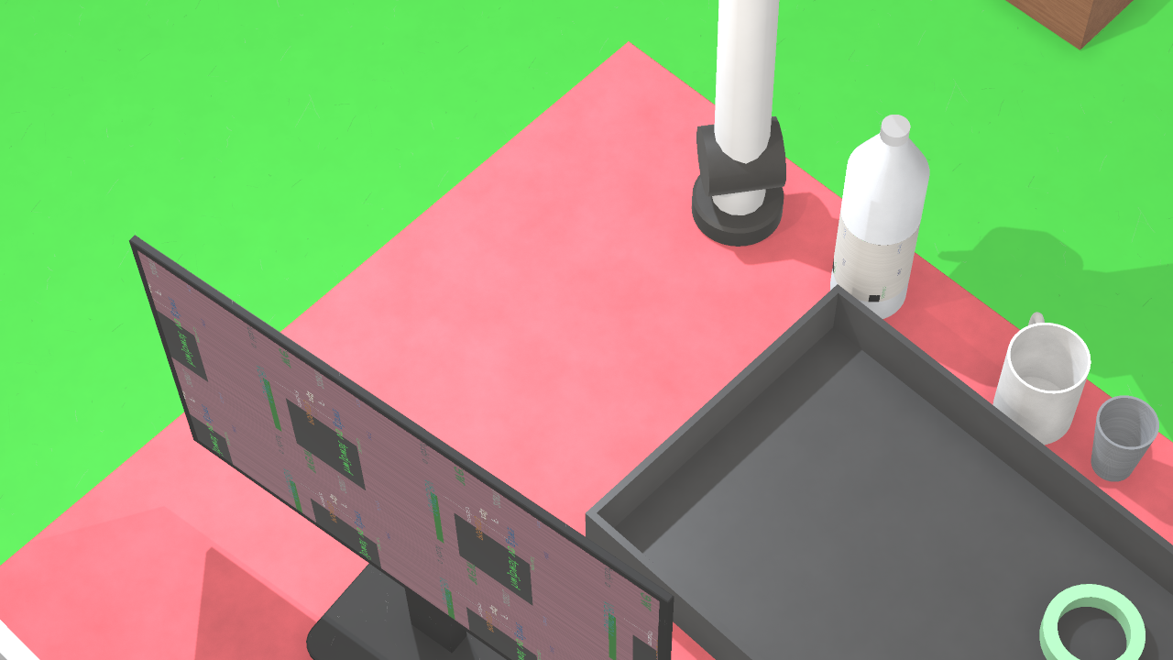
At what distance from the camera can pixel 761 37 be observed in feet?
7.909

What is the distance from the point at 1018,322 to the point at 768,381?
1.167 meters

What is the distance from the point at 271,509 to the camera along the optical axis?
2505 mm

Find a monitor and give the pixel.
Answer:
(394, 503)

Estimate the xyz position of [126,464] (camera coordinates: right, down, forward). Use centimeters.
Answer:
(-50.8, 14.8, 253.6)

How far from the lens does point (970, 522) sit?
2482 mm

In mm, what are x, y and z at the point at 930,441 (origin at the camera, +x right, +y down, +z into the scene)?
(380, 123, 2536)

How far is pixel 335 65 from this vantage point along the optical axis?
3914 millimetres

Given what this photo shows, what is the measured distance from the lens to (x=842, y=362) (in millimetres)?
2591

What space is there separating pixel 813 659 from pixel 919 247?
4.655 ft

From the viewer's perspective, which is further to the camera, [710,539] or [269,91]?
[269,91]

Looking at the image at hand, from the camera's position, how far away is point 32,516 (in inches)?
136.49

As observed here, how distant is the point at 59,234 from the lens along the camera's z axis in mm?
3738

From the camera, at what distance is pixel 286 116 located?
385.8 cm

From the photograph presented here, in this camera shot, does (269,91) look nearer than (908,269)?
No

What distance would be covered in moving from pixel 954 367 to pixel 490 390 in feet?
1.716

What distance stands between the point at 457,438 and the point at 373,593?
210mm

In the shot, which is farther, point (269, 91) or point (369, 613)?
point (269, 91)
